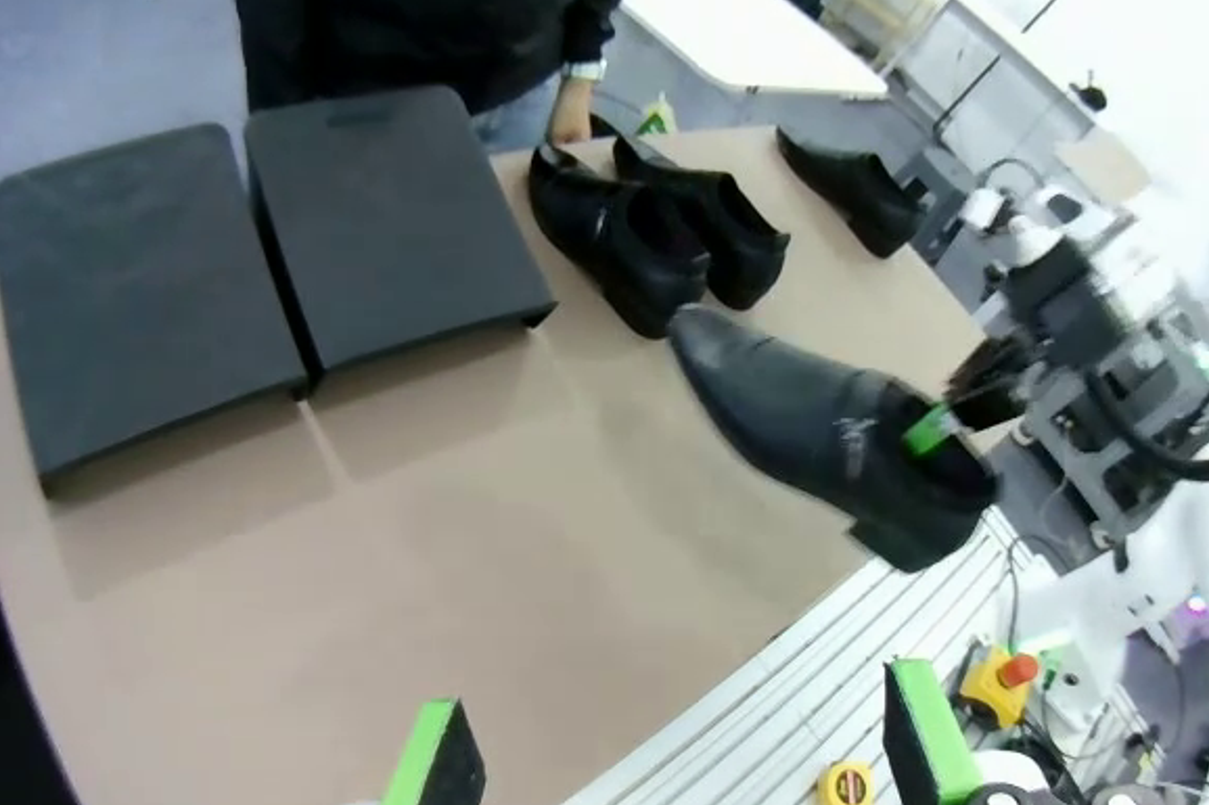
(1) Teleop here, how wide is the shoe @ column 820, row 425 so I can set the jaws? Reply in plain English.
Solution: The real width of the shoe @ column 820, row 425 is roughly 98 mm.
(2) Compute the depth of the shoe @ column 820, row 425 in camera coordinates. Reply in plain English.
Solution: As far as I can tell, the shoe @ column 820, row 425 is 514 mm from the camera.
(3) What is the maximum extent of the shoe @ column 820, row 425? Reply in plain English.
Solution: Taking its longest dimension, the shoe @ column 820, row 425 measures about 273 mm.
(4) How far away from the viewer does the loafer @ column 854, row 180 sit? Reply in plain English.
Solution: The loafer @ column 854, row 180 lies at roughly 1003 mm from the camera.
